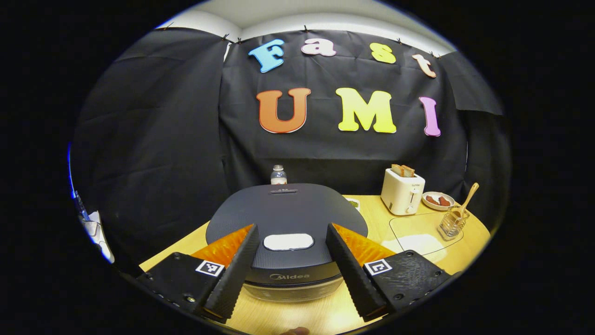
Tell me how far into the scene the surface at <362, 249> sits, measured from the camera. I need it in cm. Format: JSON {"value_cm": 8.9}
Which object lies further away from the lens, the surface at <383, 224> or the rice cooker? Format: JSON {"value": "surface at <383, 224>"}
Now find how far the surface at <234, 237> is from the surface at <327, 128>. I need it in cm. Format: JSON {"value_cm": 76.8}
